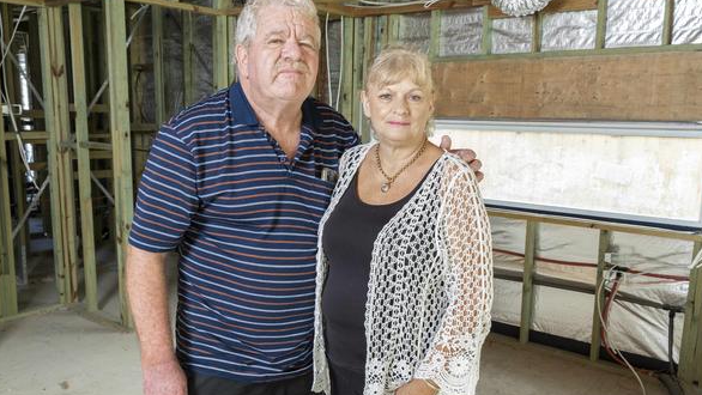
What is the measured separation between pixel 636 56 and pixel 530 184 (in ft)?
2.84

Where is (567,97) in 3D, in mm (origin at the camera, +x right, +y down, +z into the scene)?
(1199, -555, 3346)

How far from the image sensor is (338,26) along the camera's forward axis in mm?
4373

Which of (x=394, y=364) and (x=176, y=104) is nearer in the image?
(x=394, y=364)

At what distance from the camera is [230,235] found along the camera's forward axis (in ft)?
4.38

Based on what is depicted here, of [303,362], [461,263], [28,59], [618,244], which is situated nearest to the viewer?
[461,263]

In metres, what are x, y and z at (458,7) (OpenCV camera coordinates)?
(0.66, -1.16, 3.69)

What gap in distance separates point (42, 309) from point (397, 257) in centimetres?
355

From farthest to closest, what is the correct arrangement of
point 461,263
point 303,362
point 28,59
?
point 28,59, point 303,362, point 461,263

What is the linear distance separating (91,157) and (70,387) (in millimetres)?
2840

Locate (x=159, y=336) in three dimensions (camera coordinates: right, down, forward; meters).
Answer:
(-0.43, 0.32, 1.34)

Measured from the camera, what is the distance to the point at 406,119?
136 centimetres

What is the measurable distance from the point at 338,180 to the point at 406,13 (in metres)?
2.79

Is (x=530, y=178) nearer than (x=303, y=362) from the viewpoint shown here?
No

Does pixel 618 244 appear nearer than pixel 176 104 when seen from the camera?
Yes

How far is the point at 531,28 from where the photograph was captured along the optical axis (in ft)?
11.5

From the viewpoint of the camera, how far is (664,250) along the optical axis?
126 inches

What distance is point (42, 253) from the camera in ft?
18.2

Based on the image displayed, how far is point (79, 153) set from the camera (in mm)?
3769

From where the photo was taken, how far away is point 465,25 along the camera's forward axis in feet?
12.2

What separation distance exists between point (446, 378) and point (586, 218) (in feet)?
7.74

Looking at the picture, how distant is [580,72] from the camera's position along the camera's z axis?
10.8 feet

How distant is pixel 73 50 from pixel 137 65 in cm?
226
